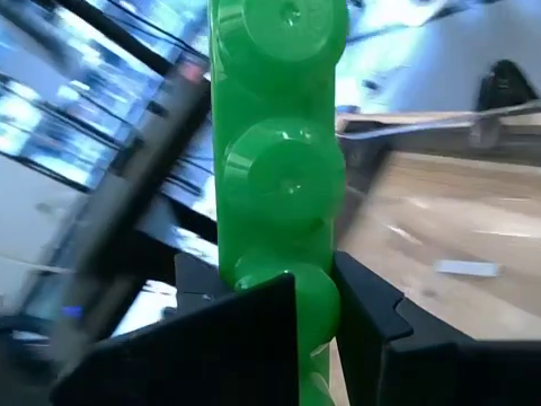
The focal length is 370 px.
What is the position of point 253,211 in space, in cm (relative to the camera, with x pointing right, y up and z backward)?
(-0.4, -0.2, -8.3)

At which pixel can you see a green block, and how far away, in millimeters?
[278,148], 79 millimeters

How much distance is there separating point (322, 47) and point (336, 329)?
6.6cm

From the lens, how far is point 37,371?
1.173 ft

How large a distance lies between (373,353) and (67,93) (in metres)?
2.891

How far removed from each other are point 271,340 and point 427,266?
0.749 ft

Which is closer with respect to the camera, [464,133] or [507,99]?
[507,99]

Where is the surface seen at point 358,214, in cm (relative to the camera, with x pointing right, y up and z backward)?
(8.7, -1.2, -35.3)

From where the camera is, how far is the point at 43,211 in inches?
102.28

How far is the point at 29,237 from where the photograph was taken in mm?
2602

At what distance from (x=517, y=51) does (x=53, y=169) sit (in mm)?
2821

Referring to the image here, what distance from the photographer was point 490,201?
0.246 m

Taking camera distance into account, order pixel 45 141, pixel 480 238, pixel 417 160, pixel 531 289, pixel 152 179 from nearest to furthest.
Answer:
1. pixel 531 289
2. pixel 480 238
3. pixel 417 160
4. pixel 152 179
5. pixel 45 141

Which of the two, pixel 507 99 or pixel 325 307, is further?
pixel 507 99

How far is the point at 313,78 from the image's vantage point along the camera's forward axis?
0.270 feet

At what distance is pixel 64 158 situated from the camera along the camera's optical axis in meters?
2.579

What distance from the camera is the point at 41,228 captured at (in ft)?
8.589

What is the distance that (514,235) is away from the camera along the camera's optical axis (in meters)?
0.222
